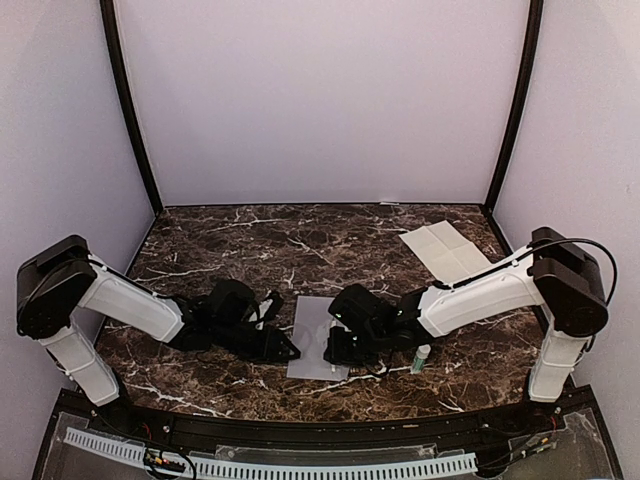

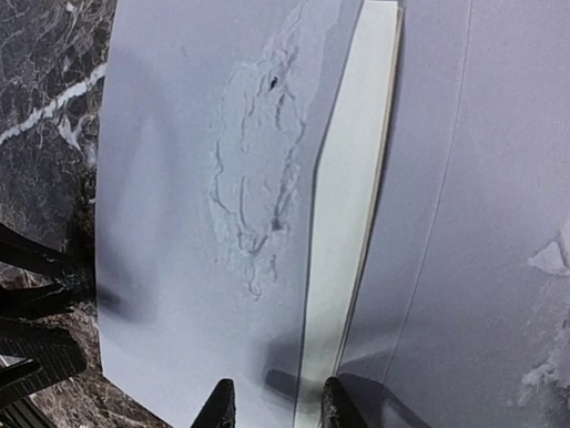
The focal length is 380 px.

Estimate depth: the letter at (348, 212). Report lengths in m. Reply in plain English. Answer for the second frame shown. The distance between the lens and the letter at (348, 212) is 0.086 meters.
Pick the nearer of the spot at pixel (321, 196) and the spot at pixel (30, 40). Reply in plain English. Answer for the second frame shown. Measured from the camera, the closer of the spot at pixel (321, 196) and the spot at pixel (30, 40) is the spot at pixel (321, 196).
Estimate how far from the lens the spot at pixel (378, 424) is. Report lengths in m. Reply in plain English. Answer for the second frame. The camera's distance to the spot at pixel (378, 424) comes out to 0.091 meters.
